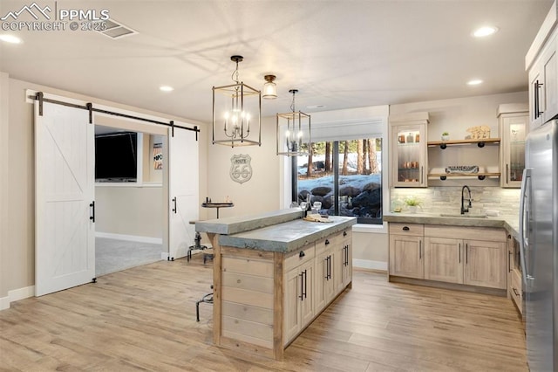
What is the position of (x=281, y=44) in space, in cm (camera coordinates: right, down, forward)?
(2, -125, 304)

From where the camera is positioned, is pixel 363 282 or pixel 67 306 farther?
pixel 363 282

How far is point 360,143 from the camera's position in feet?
19.5

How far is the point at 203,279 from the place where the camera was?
493cm

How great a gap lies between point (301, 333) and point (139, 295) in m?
2.21

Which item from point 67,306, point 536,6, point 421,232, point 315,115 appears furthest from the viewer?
point 315,115

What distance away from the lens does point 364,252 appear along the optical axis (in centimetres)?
562

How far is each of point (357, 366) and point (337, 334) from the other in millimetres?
539

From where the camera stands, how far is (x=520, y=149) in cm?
441

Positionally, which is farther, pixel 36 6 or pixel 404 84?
pixel 404 84

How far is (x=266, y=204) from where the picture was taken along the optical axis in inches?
256

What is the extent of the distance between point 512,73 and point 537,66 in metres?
1.54

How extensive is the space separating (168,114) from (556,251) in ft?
19.0

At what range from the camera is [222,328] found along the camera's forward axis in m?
2.91

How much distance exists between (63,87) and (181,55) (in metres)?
2.11

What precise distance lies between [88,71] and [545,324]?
4576 millimetres

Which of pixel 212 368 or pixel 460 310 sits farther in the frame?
pixel 460 310

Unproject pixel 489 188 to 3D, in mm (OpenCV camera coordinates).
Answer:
(2968, 31, 4836)

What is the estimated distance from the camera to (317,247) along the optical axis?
3.34 m

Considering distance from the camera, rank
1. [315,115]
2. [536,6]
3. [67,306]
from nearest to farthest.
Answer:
1. [536,6]
2. [67,306]
3. [315,115]

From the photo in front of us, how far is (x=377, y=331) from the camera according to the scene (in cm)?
320

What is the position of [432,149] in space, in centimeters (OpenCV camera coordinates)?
(231, -54, 515)

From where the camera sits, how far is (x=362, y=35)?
2.87m
